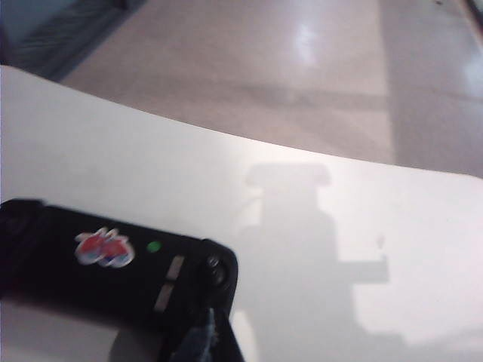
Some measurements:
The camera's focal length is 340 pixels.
Measure the width of the reddish sticker seen at 106,248 from the image. Reply in plain English. Roughly 44 mm.
